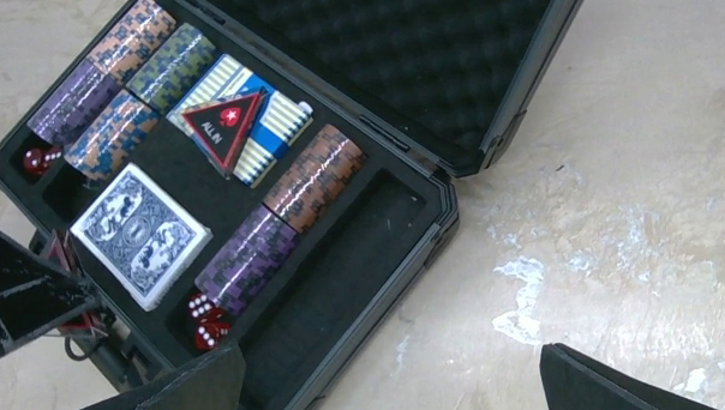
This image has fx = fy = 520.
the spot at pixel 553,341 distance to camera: 0.335 m.
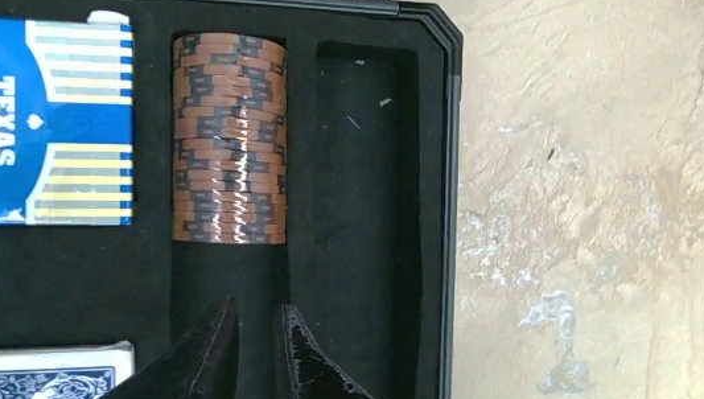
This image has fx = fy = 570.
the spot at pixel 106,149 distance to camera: 0.178 m.
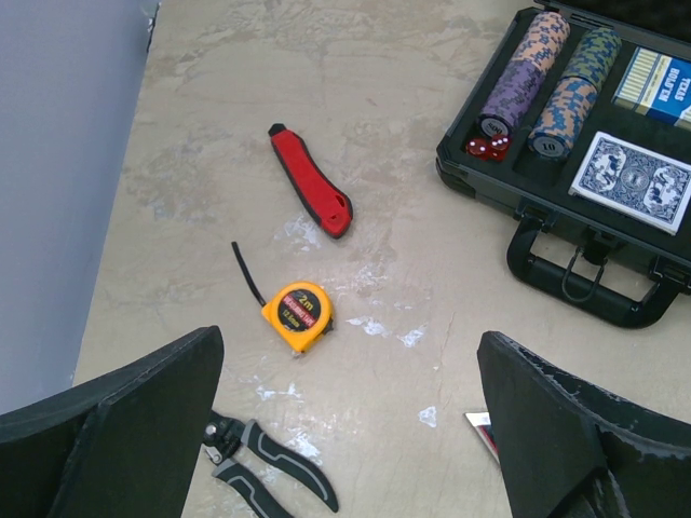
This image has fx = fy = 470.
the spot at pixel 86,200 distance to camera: 0.517 m.
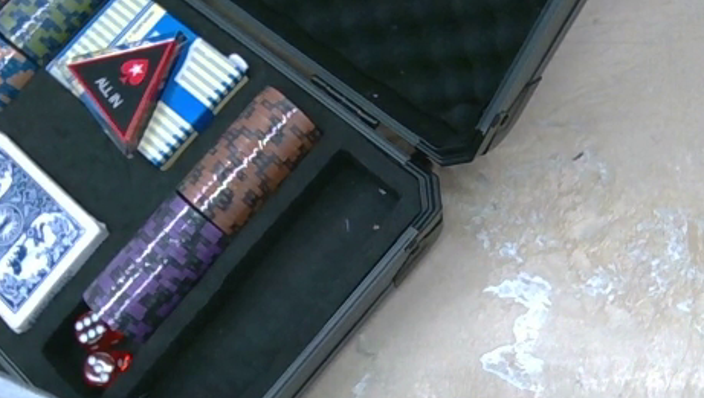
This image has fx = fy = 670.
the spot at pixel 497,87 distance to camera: 0.298 m.
